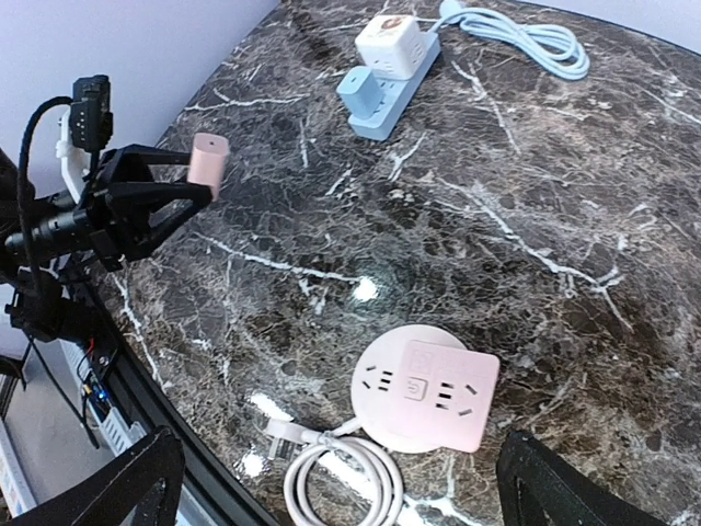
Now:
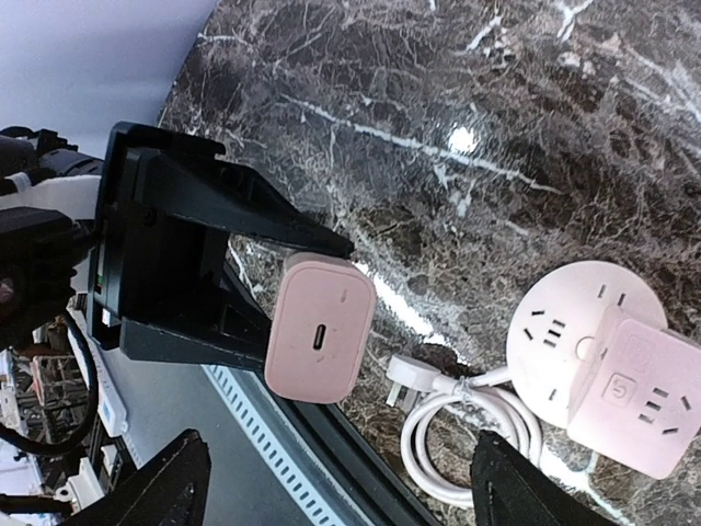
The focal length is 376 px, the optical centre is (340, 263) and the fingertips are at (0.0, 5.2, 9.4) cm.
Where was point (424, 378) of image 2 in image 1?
[293, 430]
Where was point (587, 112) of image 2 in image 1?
[407, 229]
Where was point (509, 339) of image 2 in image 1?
[352, 390]
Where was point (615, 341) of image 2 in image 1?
[403, 357]
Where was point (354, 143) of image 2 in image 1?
[244, 268]
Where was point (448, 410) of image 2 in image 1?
[320, 463]
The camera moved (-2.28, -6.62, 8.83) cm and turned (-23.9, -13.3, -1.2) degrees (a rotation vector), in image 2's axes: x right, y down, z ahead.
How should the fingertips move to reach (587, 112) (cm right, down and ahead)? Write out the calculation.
Match in image 1: (407, 229)
Lens distortion: too large to triangulate
Estimated depth ≈ 19.8 cm
Right of the camera ≈ 16.4 cm
Down from the camera ≈ -10.0 cm
Offset = (right, down, depth) − fingertips = (16.4, -10.0, 19.8) − (0.0, 5.2, 9.4) = (16.4, -15.2, 10.4) cm
Is that point where the fingertips would close? no
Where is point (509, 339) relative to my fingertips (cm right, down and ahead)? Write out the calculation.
Match in image 1: (352, 390)
Lens distortion: large, but it mostly cancels out here
With the camera's turn undone = (352, 390) rotated by (23.9, 13.3, 1.2) degrees = (439, 230)
Shift in y = 230 − 339 = -109 px
Pixels from centre = 230 − 263 = -33 px
Depth = (focal length × move down − pixels from centre × move ahead) ÷ shift = (376 × (-6.62) − (-33) × 8.83) ÷ (-109) = (-2489.12 − (-291.39)) ÷ (-109) = -2197.73 ÷ (-109) = 20.2 cm
Right of the camera ≈ 9.9 cm
Down from the camera ≈ 4.4 cm
Offset = (right, down, depth) − fingertips = (9.9, 4.4, 20.2) − (0.0, 5.2, 9.4) = (9.9, -0.8, 10.8) cm
Is that point where the fingertips would close? no
